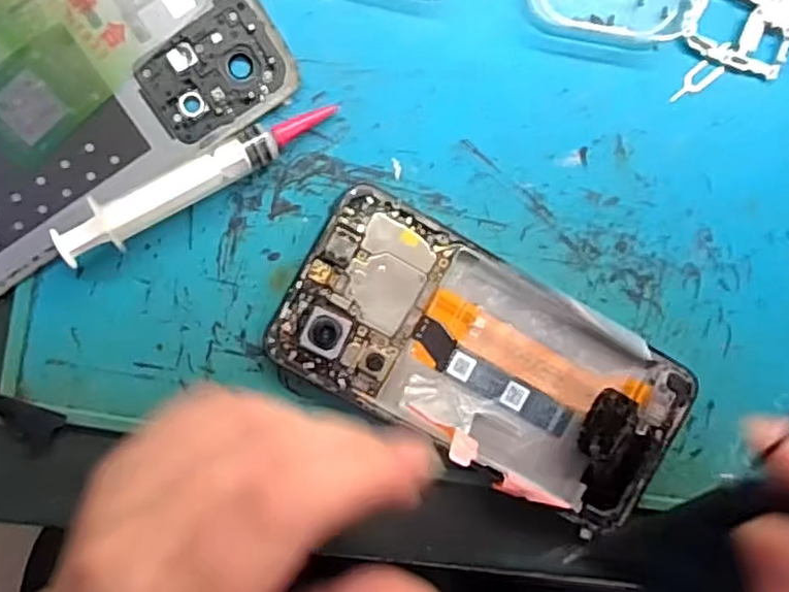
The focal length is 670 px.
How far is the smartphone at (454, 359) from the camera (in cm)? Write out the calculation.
Edge pixels: (302, 262), (660, 465)
Physical size parallel to the image plane: about 15.4 cm
Size in pixels = sqrt((660 - 302)^2 + (465 - 262)^2) = 412 px
Distance = focal length * physical size / size in pixels = 670 * 15.4 / 412 = 25.0 cm
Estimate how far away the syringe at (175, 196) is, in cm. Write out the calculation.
Edge pixels: (49, 235), (337, 109)
Physical size parallel to the image plane: about 10.8 cm
Size in pixels = sqrt((337 - 49)^2 + (235 - 109)^2) = 314 px
Distance = focal length * physical size / size in pixels = 670 * 10.8 / 314 = 23.0 cm
